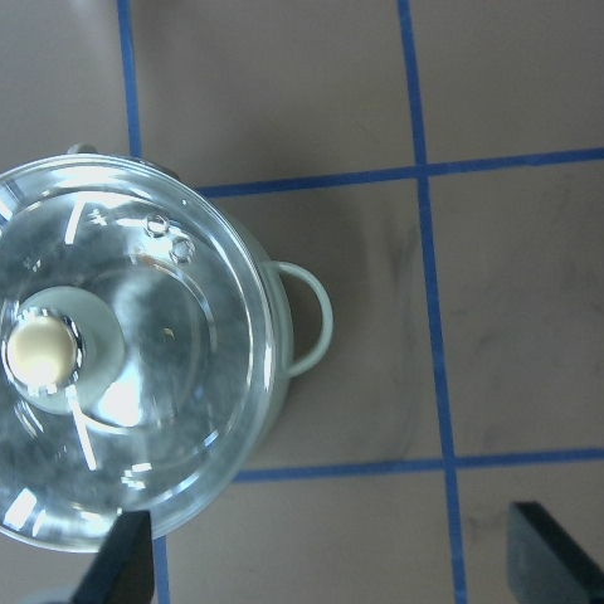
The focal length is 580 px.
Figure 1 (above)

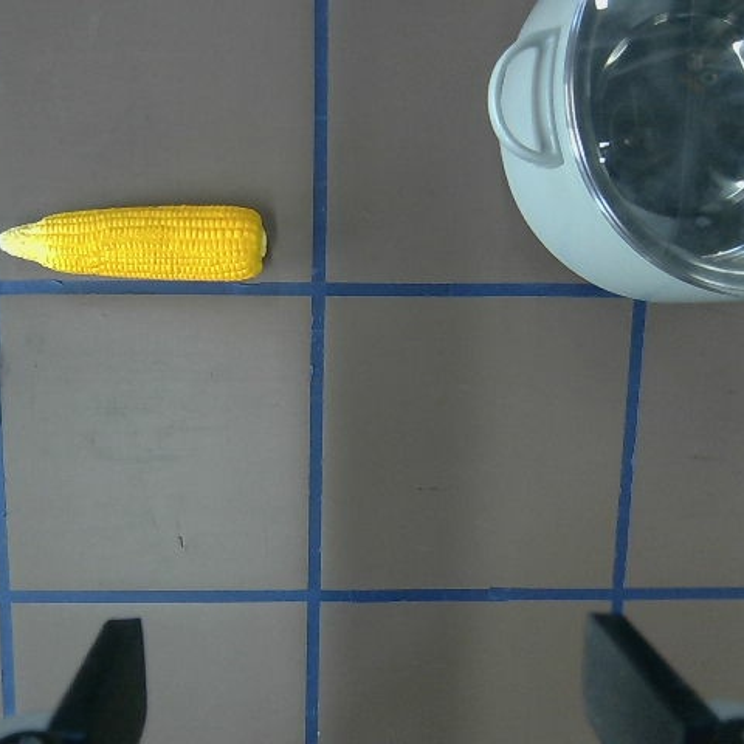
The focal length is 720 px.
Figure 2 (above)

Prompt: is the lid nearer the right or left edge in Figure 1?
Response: Left.

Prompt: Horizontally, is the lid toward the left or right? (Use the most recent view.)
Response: Right.

